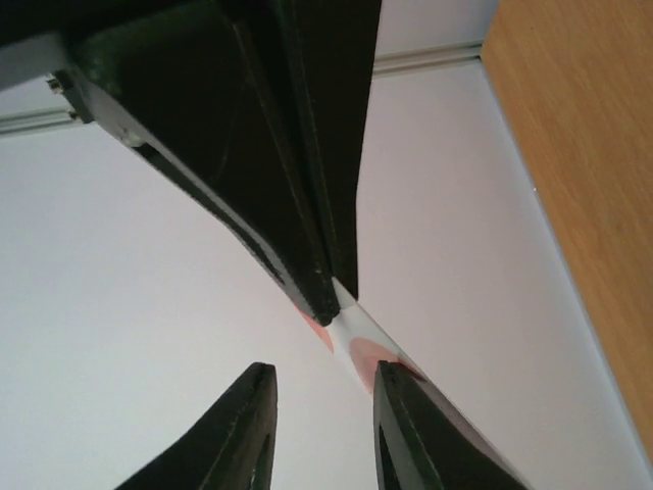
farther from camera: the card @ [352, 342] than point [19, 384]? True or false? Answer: false
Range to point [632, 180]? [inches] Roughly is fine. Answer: around 17 inches
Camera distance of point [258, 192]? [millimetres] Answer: around 71 millimetres
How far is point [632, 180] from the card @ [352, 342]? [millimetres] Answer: around 457 millimetres
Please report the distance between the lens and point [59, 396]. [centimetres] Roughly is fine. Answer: around 56 centimetres
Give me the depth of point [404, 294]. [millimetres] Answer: around 585 millimetres
